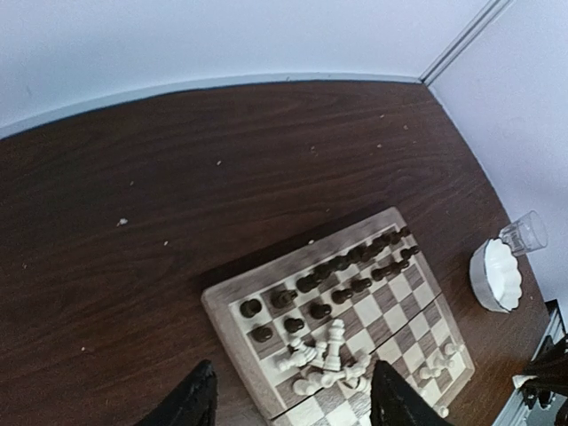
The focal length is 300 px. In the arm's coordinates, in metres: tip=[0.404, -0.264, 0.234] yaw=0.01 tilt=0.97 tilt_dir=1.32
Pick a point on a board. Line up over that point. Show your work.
Board: pixel (399, 321)
Spot straight below the gripper: (219, 368)
Gap right in the picture ≈ 0.210 m
Gap up in the picture ≈ 0.056 m
Picture right, in the arm's axes = (cos(yaw), sin(yaw)) = (cos(0.01), sin(0.01)) = (1.000, 0.010)
Picture up, in the arm's axes = (-sin(yaw), cos(yaw)) = (-0.010, 1.000)
Move = gap right × picture right + gap up × picture up = 0.210 × (1.000, 0.010) + 0.056 × (-0.010, 1.000) = (0.209, 0.058) m
Goal = tip + move = (0.404, -0.264) + (0.209, 0.058) = (0.613, -0.206) m
Distance to move = √(0.209² + 0.058²) = 0.217 m
Already lined up (within 0.02 m)? 0.217 ≥ 0.02, so no
